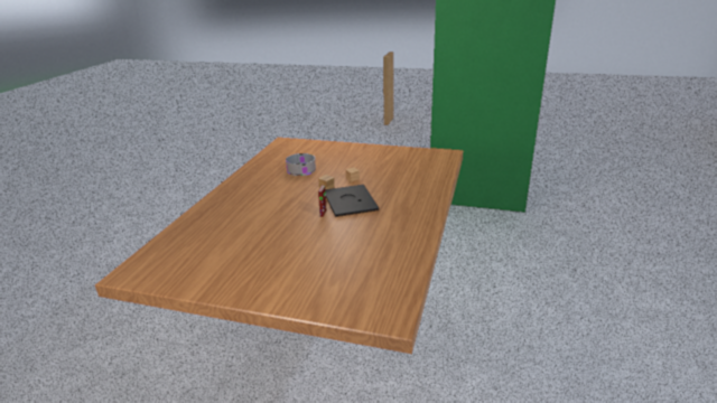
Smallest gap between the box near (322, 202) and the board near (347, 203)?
~11 mm
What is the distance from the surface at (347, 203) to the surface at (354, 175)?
~141 mm
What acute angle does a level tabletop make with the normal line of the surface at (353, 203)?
~87 degrees
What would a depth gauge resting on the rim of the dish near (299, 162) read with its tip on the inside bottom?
~30 mm
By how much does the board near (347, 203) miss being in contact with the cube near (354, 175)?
~39 mm
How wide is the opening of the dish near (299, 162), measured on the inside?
~77 mm
